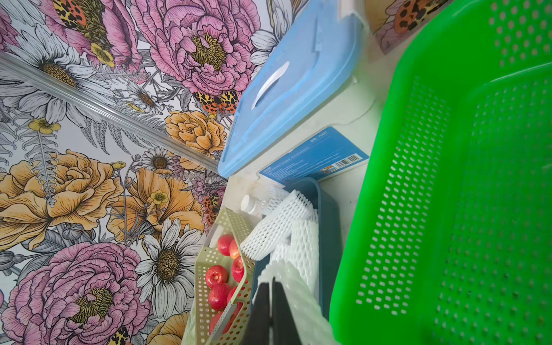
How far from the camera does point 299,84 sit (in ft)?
0.768

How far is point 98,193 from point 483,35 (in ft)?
3.261

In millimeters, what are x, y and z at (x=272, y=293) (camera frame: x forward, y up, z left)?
(82, -45, -1)

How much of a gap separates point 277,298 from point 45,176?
0.928 metres

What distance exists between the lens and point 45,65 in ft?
2.142

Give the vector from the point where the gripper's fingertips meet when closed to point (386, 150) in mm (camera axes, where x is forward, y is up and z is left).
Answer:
(115, 81, -126)

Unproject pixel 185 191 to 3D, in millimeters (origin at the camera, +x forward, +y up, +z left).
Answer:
(862, -47, 381)

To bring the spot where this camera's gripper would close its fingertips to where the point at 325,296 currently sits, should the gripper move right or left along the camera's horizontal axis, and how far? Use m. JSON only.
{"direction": "right", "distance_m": 0.065}

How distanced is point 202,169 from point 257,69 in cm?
55.1

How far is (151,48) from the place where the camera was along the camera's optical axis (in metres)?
0.536

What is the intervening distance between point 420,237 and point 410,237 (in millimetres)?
14

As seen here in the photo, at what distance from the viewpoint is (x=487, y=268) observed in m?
0.177

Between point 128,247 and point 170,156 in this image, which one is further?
point 170,156

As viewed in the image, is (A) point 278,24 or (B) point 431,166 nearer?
(B) point 431,166

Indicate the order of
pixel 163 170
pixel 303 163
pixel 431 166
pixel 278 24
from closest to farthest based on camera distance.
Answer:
pixel 431 166 < pixel 303 163 < pixel 278 24 < pixel 163 170

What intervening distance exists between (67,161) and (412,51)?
3.229 ft

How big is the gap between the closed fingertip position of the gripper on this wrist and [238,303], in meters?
0.330

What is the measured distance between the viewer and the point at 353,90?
0.717 ft

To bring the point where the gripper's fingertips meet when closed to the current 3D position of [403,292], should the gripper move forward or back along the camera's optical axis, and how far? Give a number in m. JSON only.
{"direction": "forward", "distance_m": 0.109}

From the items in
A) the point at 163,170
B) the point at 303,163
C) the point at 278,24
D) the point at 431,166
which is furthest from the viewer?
the point at 163,170

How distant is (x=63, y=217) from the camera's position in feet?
2.058

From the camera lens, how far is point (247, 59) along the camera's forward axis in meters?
0.514

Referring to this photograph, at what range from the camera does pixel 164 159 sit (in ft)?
2.788

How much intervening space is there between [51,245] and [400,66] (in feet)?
3.161

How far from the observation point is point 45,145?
653 mm

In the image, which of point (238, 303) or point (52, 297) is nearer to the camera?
point (238, 303)

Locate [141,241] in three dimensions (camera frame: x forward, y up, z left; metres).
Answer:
(0.723, -0.215, 0.484)
